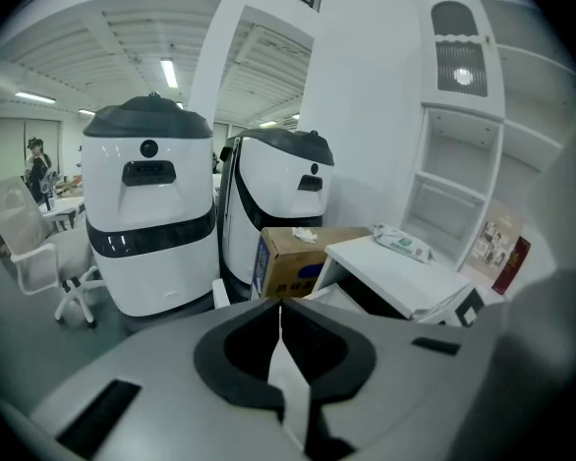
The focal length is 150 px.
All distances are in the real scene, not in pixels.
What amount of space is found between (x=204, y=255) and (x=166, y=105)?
61.3 cm

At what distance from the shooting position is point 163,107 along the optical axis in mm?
289

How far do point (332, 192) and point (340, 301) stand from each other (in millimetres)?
856

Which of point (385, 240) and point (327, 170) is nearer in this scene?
point (385, 240)

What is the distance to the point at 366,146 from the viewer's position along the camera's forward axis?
2.652 ft

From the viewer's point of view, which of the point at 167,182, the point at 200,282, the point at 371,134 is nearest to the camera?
the point at 167,182

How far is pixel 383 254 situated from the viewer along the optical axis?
0.366 metres

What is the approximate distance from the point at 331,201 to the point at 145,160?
108.4 centimetres

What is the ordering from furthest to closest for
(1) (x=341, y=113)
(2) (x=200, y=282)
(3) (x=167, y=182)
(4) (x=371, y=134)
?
(1) (x=341, y=113) > (4) (x=371, y=134) > (2) (x=200, y=282) > (3) (x=167, y=182)

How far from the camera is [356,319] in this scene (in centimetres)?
7.2

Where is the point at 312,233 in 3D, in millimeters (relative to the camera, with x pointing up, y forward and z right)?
(-12, 573, 93)

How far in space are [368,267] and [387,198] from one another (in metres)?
0.654

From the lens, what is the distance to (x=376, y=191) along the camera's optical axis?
0.797 metres

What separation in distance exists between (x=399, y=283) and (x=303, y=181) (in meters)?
0.580

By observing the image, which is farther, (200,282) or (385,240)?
(200,282)

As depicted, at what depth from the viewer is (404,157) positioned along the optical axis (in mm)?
633

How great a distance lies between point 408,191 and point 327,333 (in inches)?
34.55

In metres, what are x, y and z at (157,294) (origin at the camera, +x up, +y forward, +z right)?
(-0.280, 0.476, -0.546)

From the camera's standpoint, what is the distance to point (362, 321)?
2.72 inches

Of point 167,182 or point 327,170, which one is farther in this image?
point 327,170

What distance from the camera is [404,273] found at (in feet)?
0.960

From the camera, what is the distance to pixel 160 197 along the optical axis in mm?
399

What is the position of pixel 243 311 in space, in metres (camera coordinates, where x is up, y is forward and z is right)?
(-0.049, 0.082, -0.027)
